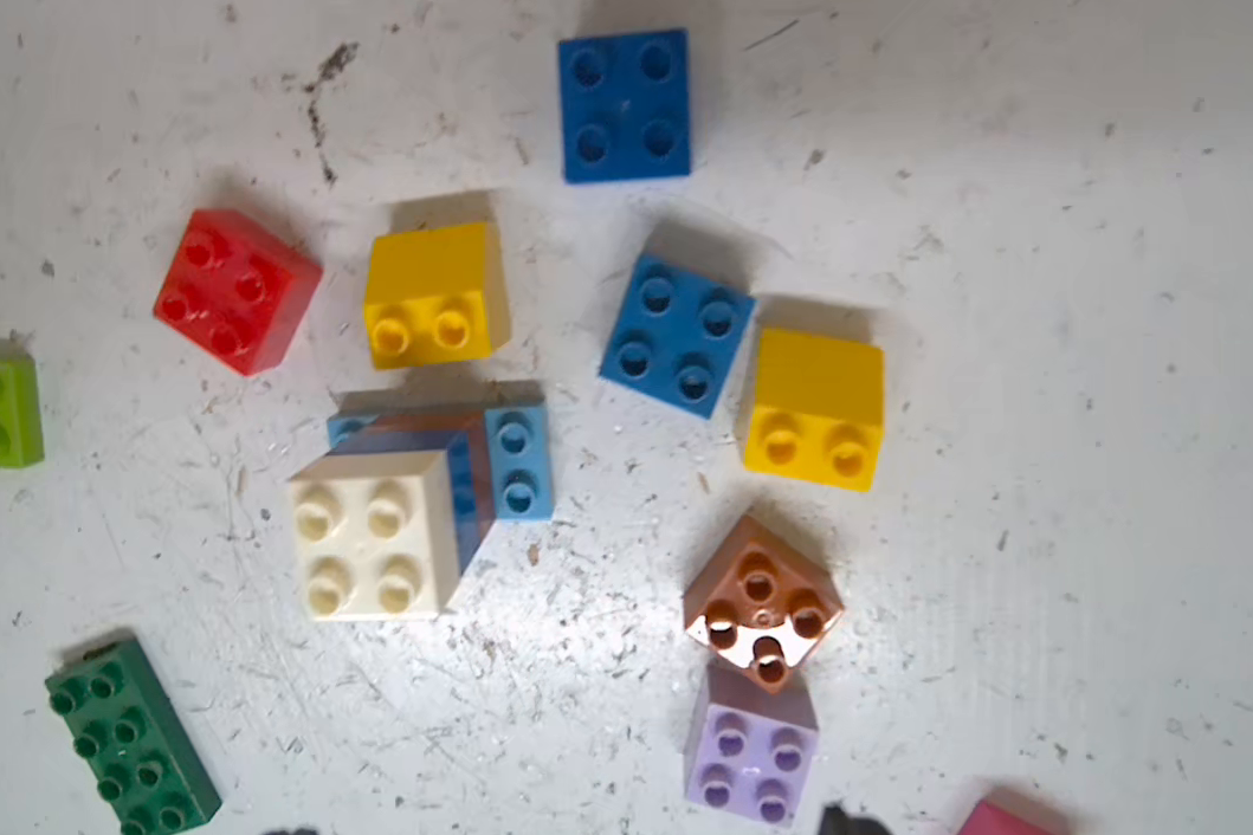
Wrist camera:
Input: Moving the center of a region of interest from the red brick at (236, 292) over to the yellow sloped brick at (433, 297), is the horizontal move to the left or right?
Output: Right
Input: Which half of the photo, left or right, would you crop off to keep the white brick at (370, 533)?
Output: Right
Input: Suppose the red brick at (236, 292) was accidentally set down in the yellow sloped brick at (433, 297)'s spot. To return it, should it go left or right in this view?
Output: Left
